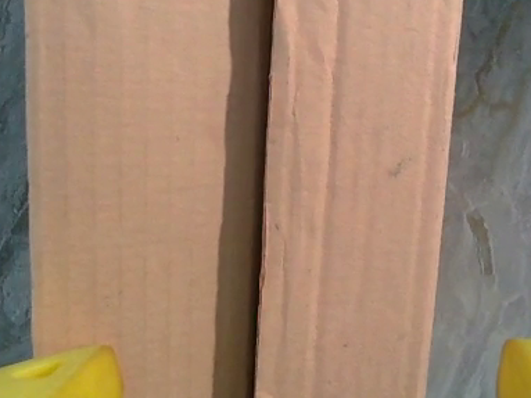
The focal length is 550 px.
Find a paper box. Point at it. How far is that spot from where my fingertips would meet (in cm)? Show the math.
Where the fingertips would meet: pixel (304, 373), depth ≈ 9.3 cm
Paper box: pixel (359, 182), depth ≈ 9.5 cm
Forward = object depth - fingertip depth = 9.5 - 9.3 = 0.2 cm
Right of the fingertips ≈ 1.0 cm
Down from the fingertips ≈ -3.3 cm
Distance = √(forward² + right² + down²) = √(0.2² + 1.0² + (-3.3)²) = 3.5 cm
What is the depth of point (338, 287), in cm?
9.6
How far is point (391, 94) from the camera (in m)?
0.09
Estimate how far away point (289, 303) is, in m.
0.10
